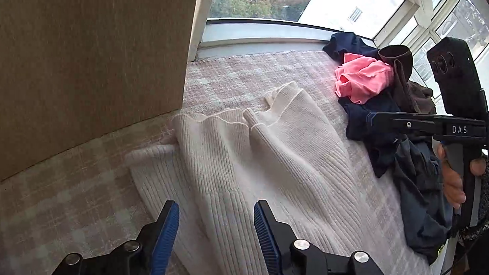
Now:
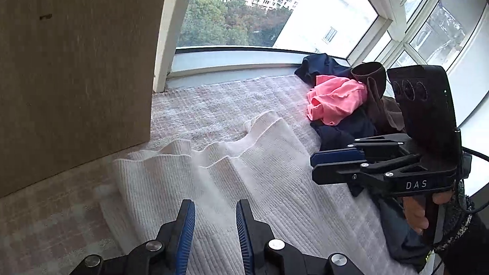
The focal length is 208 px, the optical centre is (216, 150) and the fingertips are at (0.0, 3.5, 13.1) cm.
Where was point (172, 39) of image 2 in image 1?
[204, 11]
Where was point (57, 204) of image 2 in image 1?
[86, 172]
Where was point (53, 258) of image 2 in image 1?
[79, 227]
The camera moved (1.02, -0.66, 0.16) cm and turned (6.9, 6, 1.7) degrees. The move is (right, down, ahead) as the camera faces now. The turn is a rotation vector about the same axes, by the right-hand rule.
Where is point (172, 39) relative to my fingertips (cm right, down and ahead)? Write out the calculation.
Same point in image 1: (204, 11)
Lens distortion: too large to triangulate
Estimated depth ≈ 19.6 cm
Right of the camera ≈ -4.7 cm
Down from the camera ≈ -11.8 cm
Offset = (right, down, depth) − fingertips = (-4.7, -11.8, 19.6) − (0.0, 3.5, 13.1) = (-4.7, -15.3, 6.5) cm
Between the fingers? no
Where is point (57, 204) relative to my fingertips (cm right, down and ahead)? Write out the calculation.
Same point in image 1: (86, 172)
Lens distortion: too large to triangulate
Estimated depth ≈ 13.9 cm
Right of the camera ≈ -14.0 cm
Down from the camera ≈ 4.8 cm
Offset = (right, down, depth) − fingertips = (-14.0, 4.8, 13.9) − (0.0, 3.5, 13.1) = (-14.0, 1.3, 0.8) cm
Between the fingers? no
